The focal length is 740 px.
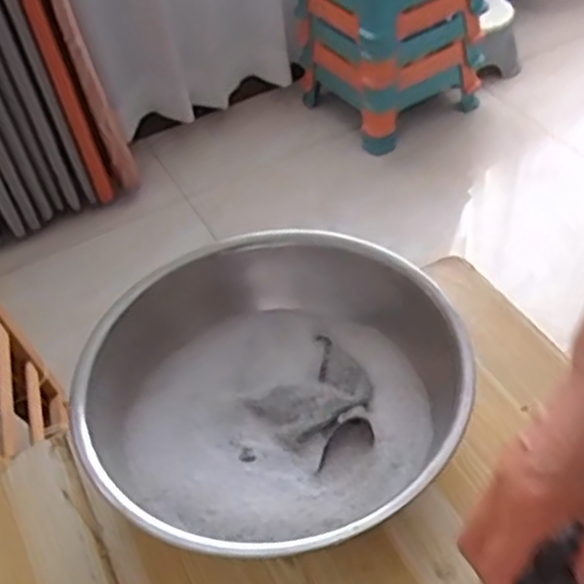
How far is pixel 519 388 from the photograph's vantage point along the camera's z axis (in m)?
0.594

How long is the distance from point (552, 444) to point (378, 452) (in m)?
0.183

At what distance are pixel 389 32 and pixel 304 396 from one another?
1.110 m

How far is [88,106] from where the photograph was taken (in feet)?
5.041

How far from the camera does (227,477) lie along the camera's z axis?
543 mm

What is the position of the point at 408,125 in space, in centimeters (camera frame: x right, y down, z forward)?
(26.7, -37.6, 170.0)

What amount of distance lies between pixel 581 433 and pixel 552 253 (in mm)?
1062

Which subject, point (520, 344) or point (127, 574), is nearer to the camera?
point (127, 574)

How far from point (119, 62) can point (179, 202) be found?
324 mm

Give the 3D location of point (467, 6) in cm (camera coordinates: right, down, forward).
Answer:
(37.0, -59.7, 157.4)

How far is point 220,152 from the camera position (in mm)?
1793

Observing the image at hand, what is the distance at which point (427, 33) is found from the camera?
1.550 meters

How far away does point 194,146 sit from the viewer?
181.8 cm

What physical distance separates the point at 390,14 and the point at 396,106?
0.684 feet

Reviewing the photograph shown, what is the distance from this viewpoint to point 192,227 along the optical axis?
1644mm

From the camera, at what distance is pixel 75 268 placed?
1.542m

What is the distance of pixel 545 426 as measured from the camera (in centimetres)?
38.5

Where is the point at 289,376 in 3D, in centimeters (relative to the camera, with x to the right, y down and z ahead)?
(-0.2, 7.0, 59.7)

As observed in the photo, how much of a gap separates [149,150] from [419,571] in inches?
57.50

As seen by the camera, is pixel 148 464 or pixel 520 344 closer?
pixel 148 464
